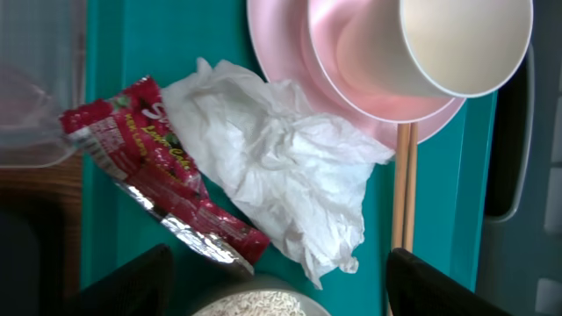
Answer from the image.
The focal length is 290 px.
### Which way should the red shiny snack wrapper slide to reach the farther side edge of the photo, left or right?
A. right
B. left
A.

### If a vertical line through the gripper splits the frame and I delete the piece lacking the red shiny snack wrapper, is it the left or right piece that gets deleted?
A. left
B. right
B.

